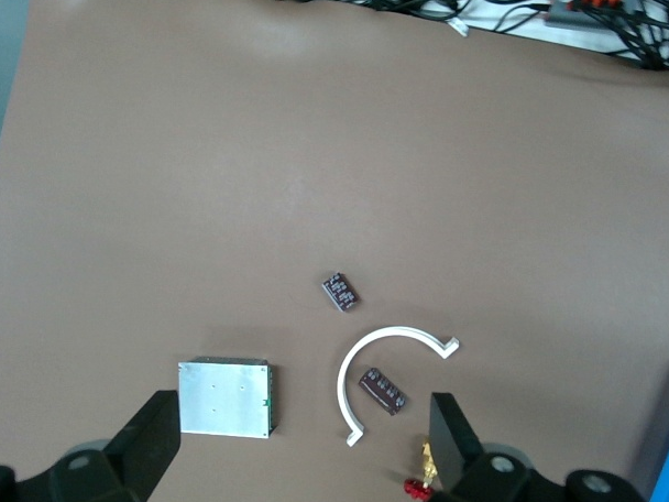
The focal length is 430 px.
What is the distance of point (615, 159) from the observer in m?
0.54

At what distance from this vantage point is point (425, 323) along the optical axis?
22.45 inches

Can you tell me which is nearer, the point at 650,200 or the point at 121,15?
the point at 650,200

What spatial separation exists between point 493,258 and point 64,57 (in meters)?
0.71

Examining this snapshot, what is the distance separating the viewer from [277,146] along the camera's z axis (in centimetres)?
60.6

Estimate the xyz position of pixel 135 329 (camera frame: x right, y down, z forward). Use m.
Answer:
(-0.300, 0.119, 0.638)

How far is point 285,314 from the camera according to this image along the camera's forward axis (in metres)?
0.60

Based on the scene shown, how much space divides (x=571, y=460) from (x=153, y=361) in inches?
23.21

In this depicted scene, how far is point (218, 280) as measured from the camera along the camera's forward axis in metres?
0.62

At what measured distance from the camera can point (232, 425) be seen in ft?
1.88

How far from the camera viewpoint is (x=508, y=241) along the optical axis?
0.55 metres

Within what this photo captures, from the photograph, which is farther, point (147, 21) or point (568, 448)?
point (147, 21)

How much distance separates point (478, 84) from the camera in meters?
0.56

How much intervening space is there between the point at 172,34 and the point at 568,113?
56.9 cm

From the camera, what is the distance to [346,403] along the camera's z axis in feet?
1.87

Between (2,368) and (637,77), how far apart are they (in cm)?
100.7

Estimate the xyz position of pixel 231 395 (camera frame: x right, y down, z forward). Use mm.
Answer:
(-140, 196, 574)

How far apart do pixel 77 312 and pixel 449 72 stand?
651 millimetres

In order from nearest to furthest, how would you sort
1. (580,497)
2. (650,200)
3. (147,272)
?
(580,497)
(650,200)
(147,272)

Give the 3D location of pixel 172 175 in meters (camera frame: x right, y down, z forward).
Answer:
(-0.241, -0.112, 0.631)

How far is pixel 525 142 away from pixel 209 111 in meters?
0.44

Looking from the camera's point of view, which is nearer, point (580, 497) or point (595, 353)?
point (580, 497)

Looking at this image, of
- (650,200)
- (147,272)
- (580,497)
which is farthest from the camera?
(147,272)
